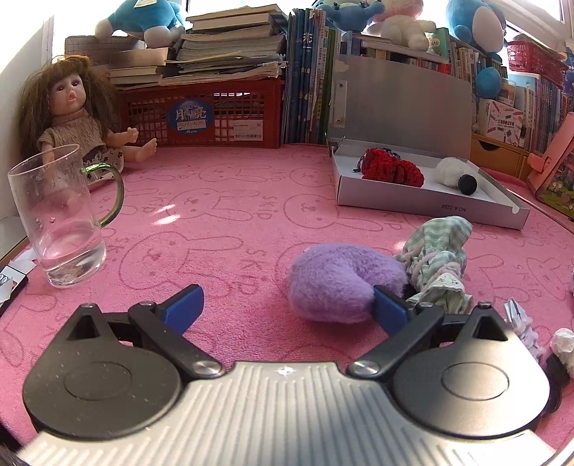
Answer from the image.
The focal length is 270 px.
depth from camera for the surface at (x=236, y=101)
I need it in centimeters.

48.2

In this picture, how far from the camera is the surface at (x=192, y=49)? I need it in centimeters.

43.2

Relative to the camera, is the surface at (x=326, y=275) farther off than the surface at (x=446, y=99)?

no

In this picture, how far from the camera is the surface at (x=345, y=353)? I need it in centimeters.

14.3

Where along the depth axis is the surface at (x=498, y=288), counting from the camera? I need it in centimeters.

18.7

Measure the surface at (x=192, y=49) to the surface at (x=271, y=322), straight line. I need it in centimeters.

52.7

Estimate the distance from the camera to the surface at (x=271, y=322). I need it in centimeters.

16.2

